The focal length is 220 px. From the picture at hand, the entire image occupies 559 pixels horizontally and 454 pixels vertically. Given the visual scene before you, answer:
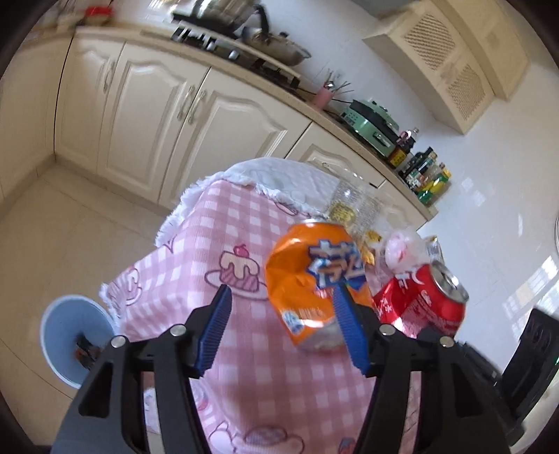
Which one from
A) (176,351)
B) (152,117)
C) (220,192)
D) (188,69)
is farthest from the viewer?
(152,117)

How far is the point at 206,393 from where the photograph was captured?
0.104 metres

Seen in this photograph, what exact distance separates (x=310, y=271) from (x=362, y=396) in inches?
5.04

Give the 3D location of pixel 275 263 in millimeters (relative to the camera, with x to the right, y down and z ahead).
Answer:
(-5, 21, 151)

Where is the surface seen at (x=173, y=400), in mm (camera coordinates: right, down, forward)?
(-30, 46, 41)

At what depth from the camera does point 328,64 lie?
35.68 inches

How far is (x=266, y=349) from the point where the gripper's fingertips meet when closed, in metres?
0.046

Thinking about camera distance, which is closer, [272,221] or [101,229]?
[272,221]

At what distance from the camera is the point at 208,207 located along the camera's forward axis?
0.631 feet

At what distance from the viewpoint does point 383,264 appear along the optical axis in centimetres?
28.1

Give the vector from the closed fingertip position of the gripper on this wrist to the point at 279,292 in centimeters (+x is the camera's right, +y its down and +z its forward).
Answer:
(-0.1, 0.6, 1.6)

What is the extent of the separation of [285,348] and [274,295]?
0.040m

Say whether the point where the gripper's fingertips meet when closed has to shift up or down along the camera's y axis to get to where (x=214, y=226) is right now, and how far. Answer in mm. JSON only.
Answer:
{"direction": "up", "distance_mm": 41}

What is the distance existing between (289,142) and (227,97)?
0.906ft

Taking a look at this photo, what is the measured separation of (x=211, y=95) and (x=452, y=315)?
80.4 centimetres

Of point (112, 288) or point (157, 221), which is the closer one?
point (112, 288)

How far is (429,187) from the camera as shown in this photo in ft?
2.936

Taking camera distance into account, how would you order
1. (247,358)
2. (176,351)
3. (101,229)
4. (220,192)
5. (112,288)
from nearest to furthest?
(176,351)
(247,358)
(220,192)
(112,288)
(101,229)

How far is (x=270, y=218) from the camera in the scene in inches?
9.26

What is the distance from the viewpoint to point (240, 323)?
0.135 m

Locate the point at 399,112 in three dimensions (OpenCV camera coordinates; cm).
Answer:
(76.2, -78.6, 107.7)

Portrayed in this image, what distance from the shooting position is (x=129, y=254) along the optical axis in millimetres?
748

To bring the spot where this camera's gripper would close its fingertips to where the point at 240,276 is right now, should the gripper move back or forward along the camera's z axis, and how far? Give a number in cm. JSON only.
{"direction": "forward", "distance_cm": 3.2}

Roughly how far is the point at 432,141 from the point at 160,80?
1525mm

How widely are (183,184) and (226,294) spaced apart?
2.839 feet

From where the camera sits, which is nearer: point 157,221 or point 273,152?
point 273,152

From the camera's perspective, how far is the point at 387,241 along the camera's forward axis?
0.285 m
